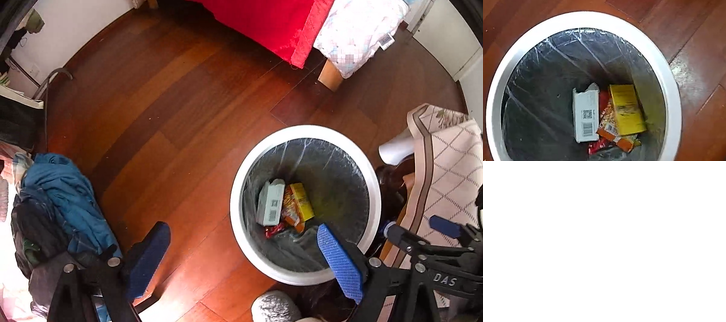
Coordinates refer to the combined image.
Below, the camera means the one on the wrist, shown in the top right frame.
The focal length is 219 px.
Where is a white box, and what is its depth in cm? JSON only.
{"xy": [585, 116], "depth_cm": 40.7}
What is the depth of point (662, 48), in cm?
51.3
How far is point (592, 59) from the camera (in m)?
0.343
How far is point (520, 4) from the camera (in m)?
0.581
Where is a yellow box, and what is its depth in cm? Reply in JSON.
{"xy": [625, 109], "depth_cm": 41.4}
